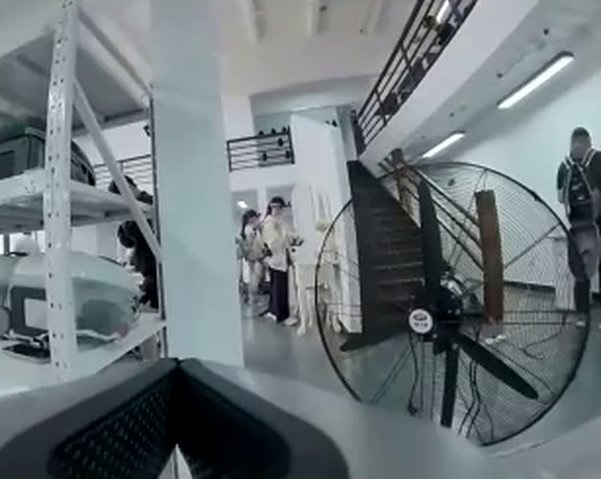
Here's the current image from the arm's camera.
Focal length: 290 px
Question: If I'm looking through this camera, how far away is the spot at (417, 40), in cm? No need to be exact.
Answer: 354

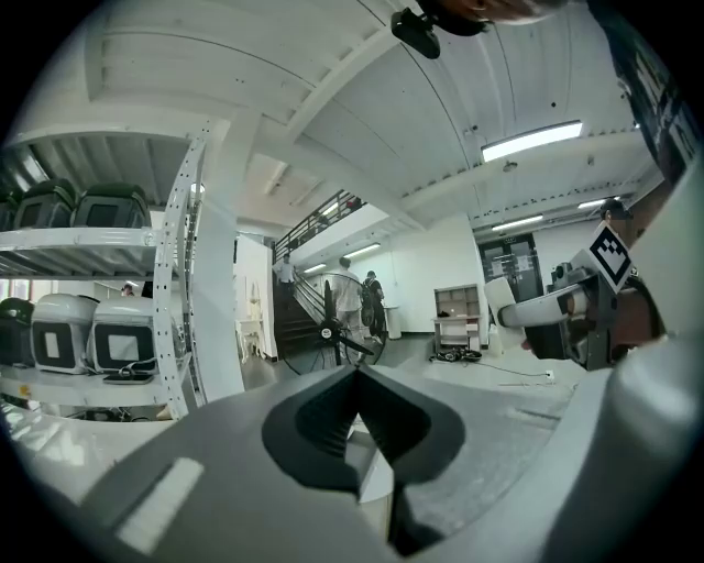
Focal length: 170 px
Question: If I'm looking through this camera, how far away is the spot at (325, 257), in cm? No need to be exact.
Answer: 461

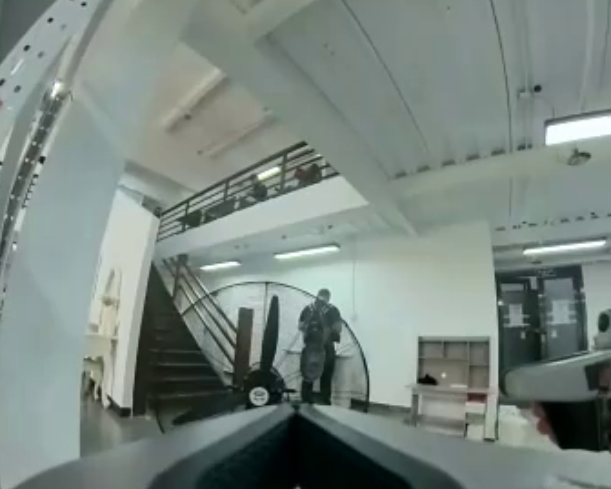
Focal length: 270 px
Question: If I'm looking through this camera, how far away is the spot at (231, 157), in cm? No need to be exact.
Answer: 621

